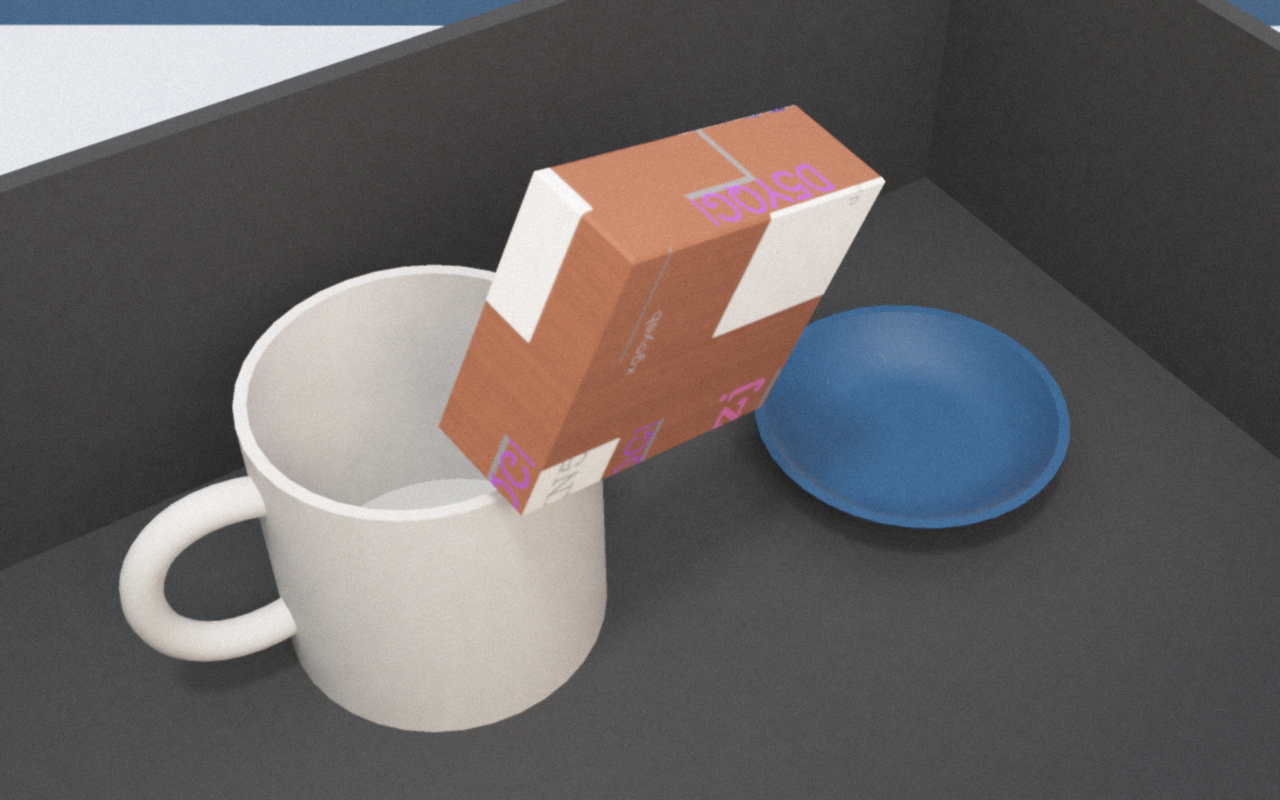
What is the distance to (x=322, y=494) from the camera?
0.45 m

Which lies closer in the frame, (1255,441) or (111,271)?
(111,271)

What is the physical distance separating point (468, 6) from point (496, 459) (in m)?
0.54

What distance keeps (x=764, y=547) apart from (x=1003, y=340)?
0.10 m

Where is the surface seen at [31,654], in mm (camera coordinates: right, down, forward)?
(-161, 67, 432)

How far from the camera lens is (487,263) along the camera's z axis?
483mm

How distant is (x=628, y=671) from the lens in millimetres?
427

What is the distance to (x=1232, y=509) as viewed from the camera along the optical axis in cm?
46.4

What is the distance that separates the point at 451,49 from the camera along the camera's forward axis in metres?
0.43

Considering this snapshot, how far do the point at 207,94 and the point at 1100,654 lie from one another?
38.8 centimetres

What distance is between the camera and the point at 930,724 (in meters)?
0.41

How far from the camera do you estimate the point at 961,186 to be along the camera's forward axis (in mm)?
559

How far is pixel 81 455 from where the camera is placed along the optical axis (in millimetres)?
443

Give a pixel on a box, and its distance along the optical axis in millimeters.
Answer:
[651,299], 316 millimeters

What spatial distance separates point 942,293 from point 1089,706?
16.1cm

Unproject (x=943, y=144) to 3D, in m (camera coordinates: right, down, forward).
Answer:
(0.104, -0.087, 0.558)

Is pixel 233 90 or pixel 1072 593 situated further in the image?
pixel 233 90

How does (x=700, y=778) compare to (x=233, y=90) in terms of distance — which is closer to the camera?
(x=700, y=778)
